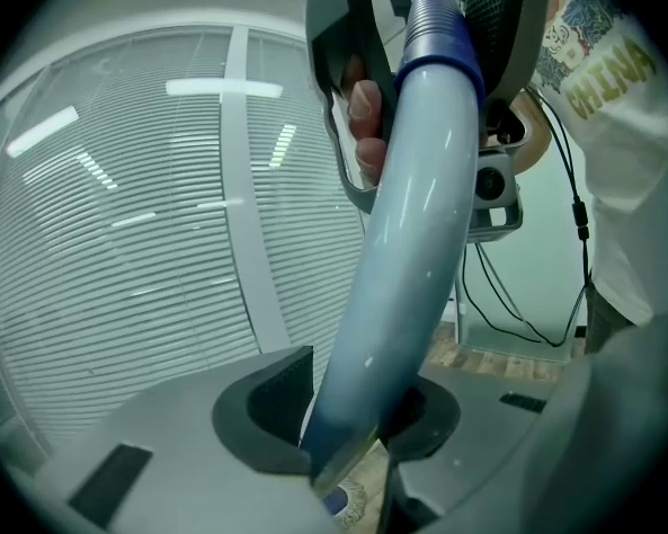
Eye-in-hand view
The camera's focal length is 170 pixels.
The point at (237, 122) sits 411 mm from the camera.
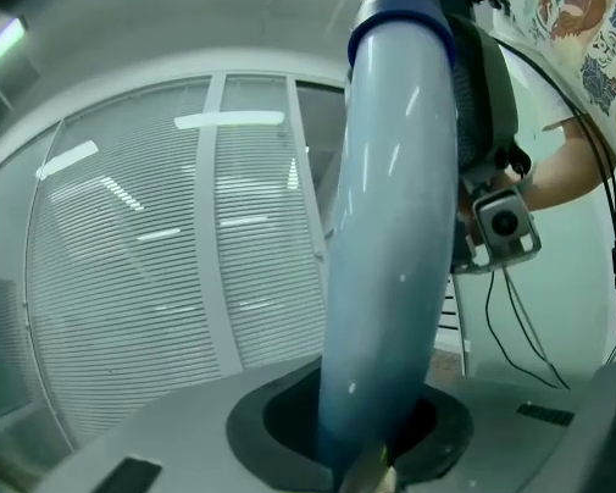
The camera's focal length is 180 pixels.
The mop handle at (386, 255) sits 56 mm from the camera.
